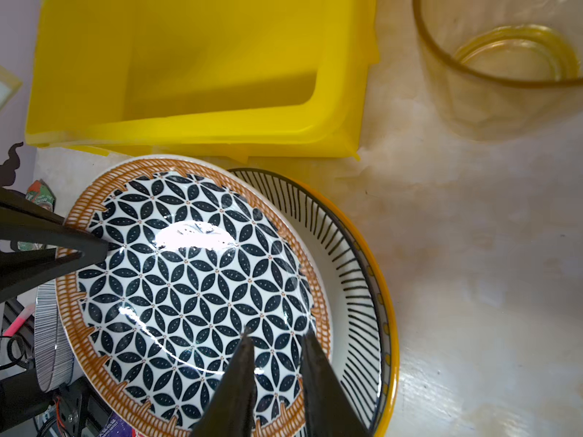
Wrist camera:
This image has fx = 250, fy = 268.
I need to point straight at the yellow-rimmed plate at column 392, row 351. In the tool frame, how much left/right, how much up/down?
Move 65 millimeters to the right and 38 millimeters down.

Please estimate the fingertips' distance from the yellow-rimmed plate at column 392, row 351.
My estimate: 79 millimeters.

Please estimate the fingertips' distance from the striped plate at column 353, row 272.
My estimate: 67 millimeters.

